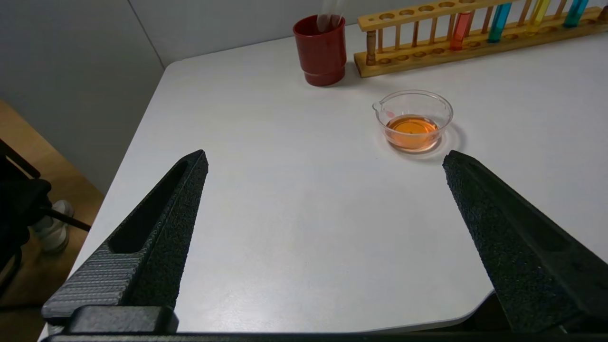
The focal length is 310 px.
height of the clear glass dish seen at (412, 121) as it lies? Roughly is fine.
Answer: 0.03 m
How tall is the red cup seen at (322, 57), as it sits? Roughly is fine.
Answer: 0.08 m
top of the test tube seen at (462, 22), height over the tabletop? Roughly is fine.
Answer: 0.06 m
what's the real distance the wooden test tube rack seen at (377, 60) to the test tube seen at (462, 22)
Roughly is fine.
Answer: 0.13 m
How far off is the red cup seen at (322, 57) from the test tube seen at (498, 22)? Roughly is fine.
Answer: 0.28 m
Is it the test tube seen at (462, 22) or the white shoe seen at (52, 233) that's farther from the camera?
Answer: the white shoe
